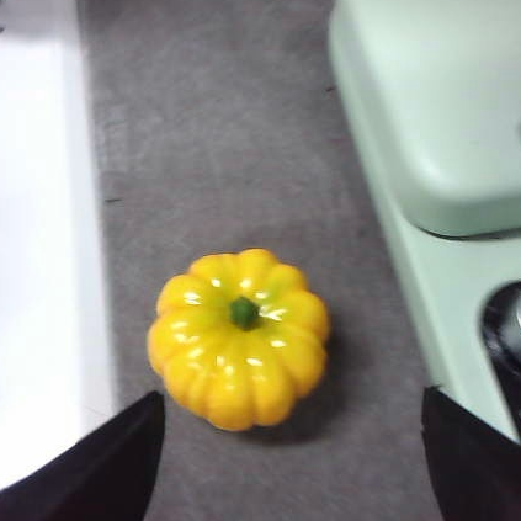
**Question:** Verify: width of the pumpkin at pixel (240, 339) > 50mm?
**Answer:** Yep.

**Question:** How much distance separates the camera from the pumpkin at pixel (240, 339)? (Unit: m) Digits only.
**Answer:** 0.235

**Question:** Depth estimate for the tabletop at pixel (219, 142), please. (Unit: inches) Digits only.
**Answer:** 13.6

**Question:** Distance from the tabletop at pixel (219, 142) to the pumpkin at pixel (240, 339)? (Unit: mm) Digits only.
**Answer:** 158

